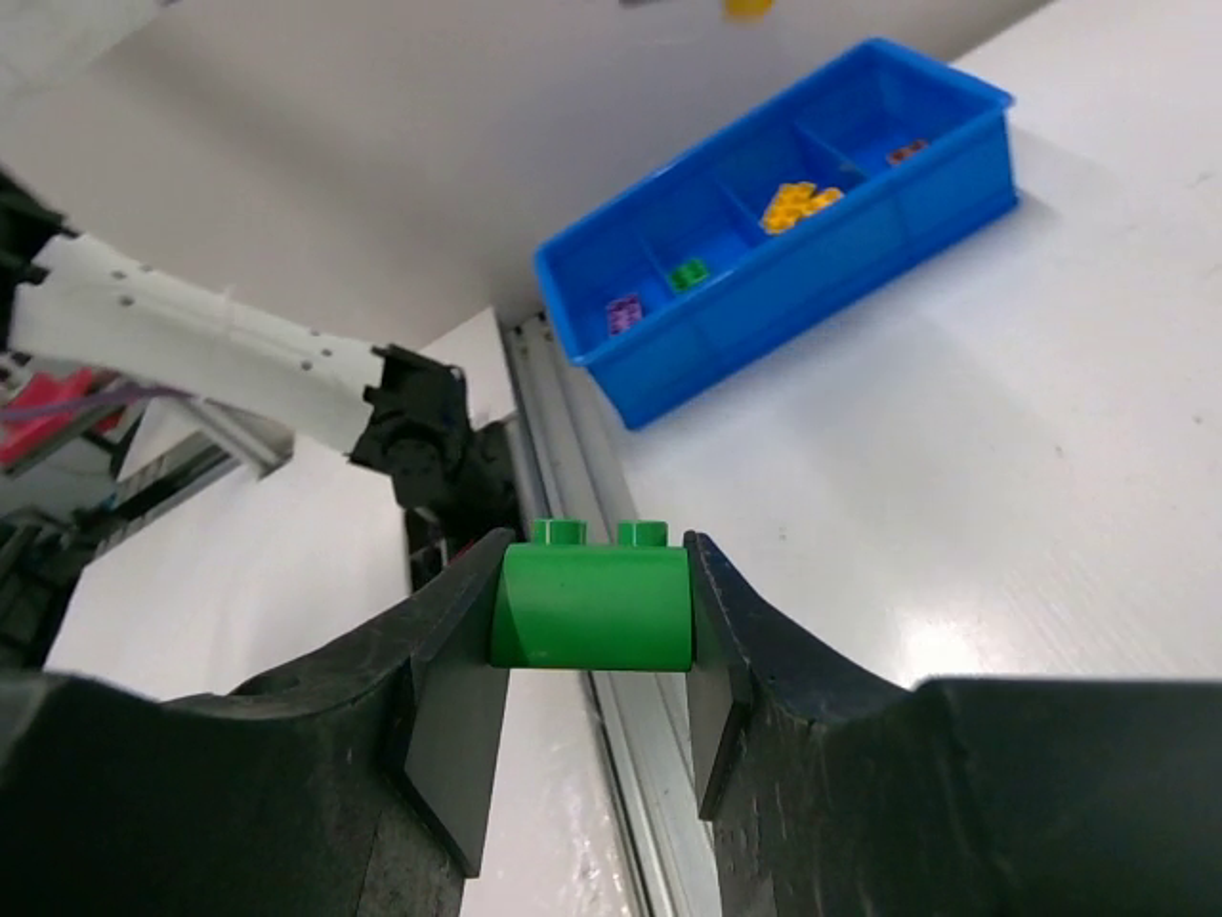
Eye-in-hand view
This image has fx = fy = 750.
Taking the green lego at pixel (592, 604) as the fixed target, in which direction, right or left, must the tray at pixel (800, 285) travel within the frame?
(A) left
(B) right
(A)
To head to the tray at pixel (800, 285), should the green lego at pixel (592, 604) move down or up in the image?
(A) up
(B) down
(A)
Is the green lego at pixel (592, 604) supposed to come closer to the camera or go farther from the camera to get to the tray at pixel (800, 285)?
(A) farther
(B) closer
(A)
